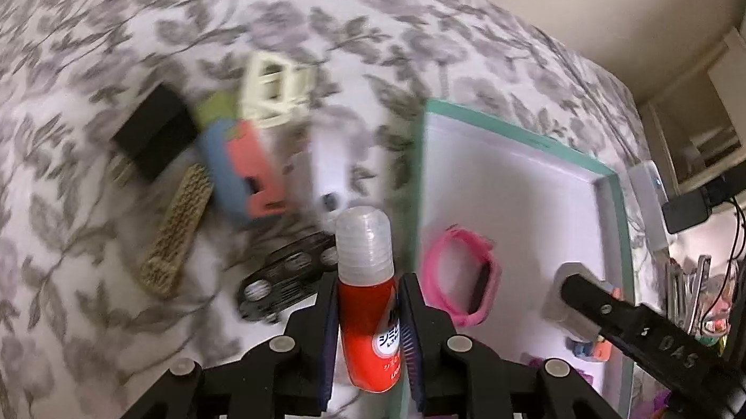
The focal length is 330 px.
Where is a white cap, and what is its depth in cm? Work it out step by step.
Position in the image: (362, 236)
Opposite edges: (360, 206), (367, 286)
Size in pixels = √((367 − 360)² + (286 − 206)²) = 80 px
Real size ≈ 2.7 cm
Distance = focal length × real size ÷ size in pixels = 330 × 2.7 ÷ 80 = 11.1 cm
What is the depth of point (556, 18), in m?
0.36
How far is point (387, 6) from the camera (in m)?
0.32
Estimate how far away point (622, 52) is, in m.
0.37
